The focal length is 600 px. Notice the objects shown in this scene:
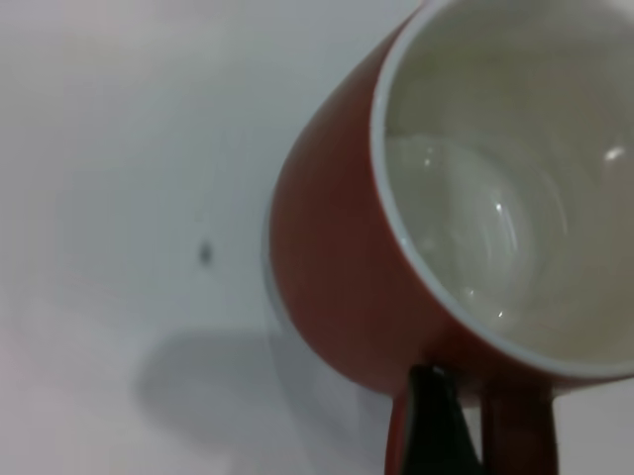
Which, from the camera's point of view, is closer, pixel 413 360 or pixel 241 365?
pixel 413 360

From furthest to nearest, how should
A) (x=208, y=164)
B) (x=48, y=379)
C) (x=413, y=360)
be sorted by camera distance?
(x=208, y=164) → (x=48, y=379) → (x=413, y=360)

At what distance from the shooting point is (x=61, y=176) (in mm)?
180

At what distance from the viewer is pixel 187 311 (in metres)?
0.18

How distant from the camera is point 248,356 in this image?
182mm

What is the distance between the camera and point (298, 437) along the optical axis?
7.12 inches

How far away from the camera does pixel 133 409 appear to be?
172 millimetres

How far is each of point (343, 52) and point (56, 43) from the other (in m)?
0.09

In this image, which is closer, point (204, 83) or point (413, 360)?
point (413, 360)

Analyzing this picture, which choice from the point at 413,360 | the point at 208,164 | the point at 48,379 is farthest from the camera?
the point at 208,164

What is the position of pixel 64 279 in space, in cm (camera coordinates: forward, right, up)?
(17.4, -7.1, -1.1)

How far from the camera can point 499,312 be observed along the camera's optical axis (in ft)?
0.64

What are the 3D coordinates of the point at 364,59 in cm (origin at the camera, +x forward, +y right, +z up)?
(20.9, 1.8, 6.3)

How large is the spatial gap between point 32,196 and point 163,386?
0.221 feet

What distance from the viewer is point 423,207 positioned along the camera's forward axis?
196 millimetres

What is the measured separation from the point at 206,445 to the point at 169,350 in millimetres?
29

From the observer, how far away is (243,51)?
0.657ft

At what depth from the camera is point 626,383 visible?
0.688 ft

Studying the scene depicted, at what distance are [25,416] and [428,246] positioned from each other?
0.13 meters

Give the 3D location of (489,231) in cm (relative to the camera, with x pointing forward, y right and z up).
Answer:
(19.9, 5.9, 0.4)

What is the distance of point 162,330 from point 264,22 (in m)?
0.11

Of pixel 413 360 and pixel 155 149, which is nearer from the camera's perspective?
pixel 413 360
